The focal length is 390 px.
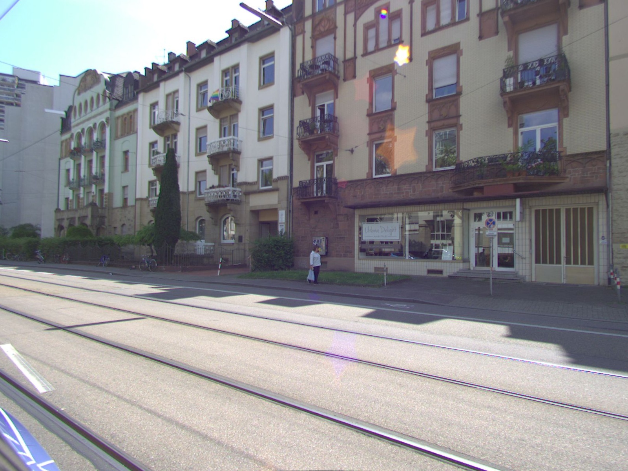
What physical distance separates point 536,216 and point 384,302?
879 cm

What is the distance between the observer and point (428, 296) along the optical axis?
42.0 feet

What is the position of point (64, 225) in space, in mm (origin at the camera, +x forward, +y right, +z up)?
(43354, -27127, 1007)

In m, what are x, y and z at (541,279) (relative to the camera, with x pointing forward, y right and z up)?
(16.13, 9.54, -1.78)

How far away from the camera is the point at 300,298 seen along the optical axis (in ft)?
40.2

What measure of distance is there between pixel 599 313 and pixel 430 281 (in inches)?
289

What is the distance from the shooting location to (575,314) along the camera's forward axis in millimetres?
9800

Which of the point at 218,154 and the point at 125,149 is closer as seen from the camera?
the point at 218,154

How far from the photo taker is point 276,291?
1534 centimetres

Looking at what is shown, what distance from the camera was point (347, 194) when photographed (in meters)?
22.2

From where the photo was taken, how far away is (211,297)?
39.4 feet

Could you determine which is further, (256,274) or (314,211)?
(314,211)

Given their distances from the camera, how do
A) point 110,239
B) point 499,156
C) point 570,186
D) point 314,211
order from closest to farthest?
point 570,186
point 499,156
point 314,211
point 110,239

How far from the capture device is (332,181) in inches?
899

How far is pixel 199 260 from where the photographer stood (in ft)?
93.6

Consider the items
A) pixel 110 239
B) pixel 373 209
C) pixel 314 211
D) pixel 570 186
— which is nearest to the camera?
pixel 570 186

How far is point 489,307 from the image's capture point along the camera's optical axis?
11020 millimetres

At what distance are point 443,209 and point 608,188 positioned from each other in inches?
254

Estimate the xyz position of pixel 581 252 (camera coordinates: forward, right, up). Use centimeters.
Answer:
(1526, 1061, -64)

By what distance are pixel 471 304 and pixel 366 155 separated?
1188 cm

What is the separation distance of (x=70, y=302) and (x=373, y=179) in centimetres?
1508

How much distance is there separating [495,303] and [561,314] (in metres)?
2.00

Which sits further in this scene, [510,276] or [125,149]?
[125,149]
